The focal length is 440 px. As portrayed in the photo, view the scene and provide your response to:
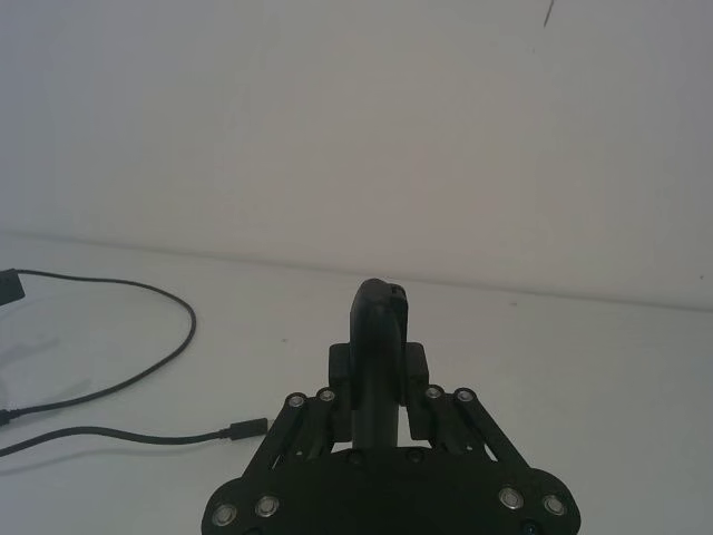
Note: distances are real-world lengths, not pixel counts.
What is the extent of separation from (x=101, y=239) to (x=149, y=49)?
0.30 meters

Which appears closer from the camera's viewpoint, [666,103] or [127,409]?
[127,409]

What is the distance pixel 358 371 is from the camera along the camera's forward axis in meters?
0.15

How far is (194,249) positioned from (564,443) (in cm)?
53.7

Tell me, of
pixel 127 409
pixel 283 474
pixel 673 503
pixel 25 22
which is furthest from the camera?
pixel 25 22

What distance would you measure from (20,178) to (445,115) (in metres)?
0.63

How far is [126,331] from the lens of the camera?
47.6 centimetres

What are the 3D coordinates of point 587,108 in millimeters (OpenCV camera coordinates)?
(247, -172, 469)

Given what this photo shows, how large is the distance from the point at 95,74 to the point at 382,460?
24.91 inches

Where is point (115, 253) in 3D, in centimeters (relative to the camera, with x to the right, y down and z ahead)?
(-35.2, -2.0, 62.9)

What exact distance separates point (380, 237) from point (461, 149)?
155 millimetres

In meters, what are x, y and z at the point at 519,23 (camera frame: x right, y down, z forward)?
(0.164, -0.248, 0.441)

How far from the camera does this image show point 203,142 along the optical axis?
573 mm

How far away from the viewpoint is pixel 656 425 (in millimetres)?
387

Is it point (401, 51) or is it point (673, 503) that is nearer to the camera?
point (673, 503)

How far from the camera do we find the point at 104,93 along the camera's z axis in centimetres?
56.4

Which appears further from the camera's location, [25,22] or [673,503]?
[25,22]

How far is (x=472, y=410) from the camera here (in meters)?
0.14

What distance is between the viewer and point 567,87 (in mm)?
462

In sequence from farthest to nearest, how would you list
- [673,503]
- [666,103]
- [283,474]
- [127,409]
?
[666,103] → [127,409] → [673,503] → [283,474]

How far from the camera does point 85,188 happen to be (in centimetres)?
64.4

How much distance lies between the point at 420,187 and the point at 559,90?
0.606ft

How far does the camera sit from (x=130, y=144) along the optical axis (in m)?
0.59
